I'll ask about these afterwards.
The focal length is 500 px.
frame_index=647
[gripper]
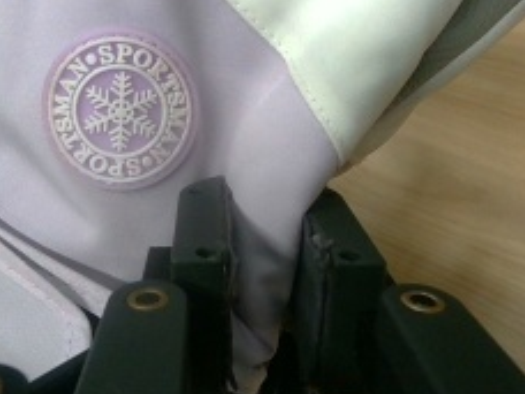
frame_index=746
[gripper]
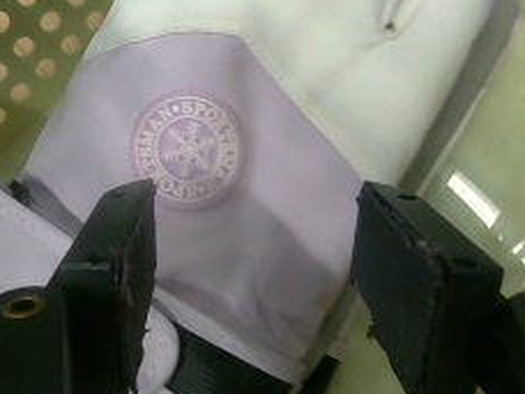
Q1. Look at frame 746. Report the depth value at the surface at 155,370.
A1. 11.3 centimetres

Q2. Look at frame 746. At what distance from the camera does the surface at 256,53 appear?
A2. 13.0 centimetres

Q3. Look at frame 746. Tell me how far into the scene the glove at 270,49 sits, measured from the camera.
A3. 13.1 centimetres

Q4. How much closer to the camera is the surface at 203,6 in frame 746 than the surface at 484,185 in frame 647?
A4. 11.0 centimetres

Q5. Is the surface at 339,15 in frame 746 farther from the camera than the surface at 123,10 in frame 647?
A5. Yes

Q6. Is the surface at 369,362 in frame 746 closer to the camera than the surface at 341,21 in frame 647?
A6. No

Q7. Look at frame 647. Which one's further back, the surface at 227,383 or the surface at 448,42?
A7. The surface at 448,42

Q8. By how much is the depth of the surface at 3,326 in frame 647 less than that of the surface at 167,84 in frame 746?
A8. 3.9 centimetres

